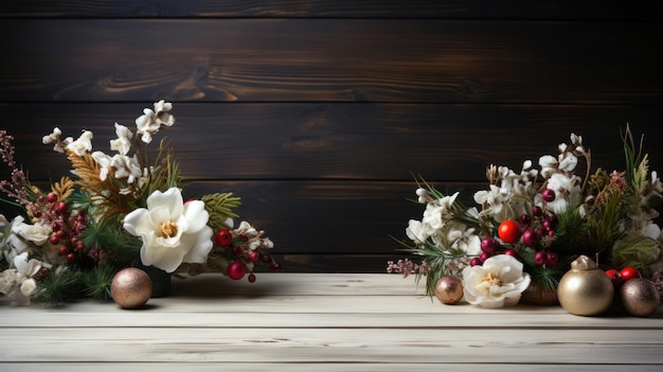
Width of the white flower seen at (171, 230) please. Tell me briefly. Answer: 0.11 m, roughly.
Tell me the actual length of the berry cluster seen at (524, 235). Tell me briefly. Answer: I'd say 0.12 m.
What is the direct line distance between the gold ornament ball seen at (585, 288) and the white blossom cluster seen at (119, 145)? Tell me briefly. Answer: 0.60 m or so.
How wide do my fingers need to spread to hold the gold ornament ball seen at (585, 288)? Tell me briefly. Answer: Around 0.07 m, I'd say.
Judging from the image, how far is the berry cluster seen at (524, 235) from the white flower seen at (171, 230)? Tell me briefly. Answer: About 0.44 m apart.
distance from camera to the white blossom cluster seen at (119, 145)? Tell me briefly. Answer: Somewhere near 1.39 m.
